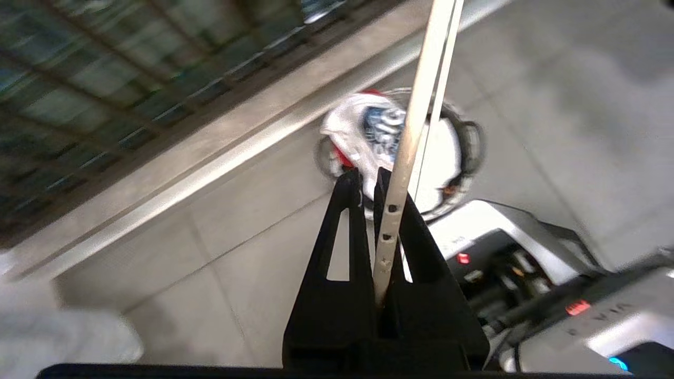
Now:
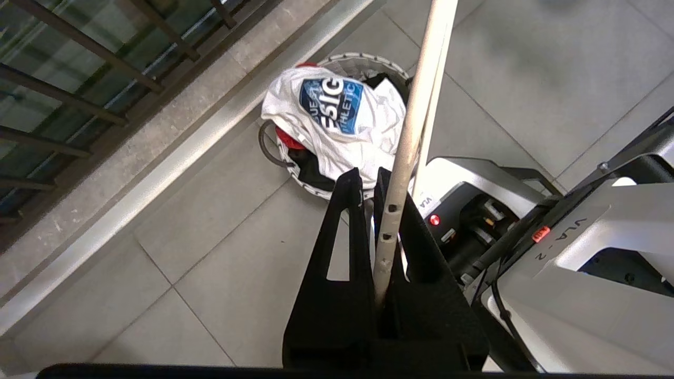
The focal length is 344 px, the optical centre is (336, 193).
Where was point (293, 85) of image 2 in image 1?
[356, 109]
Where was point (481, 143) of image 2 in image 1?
[526, 193]
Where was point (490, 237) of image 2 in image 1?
[514, 285]
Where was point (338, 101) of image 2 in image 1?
[394, 131]
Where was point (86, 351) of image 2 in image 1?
[126, 301]
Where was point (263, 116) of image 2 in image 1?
[323, 130]
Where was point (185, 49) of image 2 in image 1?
[267, 59]
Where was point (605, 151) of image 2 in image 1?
[662, 230]
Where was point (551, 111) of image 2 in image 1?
[607, 176]
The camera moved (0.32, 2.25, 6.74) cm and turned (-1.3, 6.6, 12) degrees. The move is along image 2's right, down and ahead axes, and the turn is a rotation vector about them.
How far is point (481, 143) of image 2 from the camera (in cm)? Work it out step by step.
In image 1: (526, 193)
Lens distortion: small
Corrected for the turn = (526, 193) rotated by (1.3, -6.6, -12) degrees = (473, 152)
Parallax in y = 152 - 143 = 9 px, too small to triangulate
Depth by eye ≈ 116.2 cm
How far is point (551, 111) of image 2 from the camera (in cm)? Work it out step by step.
In image 1: (607, 176)
Lens distortion: small
Corrected for the turn = (607, 176) rotated by (1.3, -6.6, -12) degrees = (540, 122)
Parallax in x = 540 - 551 = -11 px
Pixels from centre = 540 - 336 = 204 px
Depth = (focal length * move right - pixels from centre * move ahead) / parallax = (344 * 0.32 - 204 * 6.74) / (-11) = (110.08 - 1374.96) / (-11) = -1264.88 / (-11) = 115.0 cm
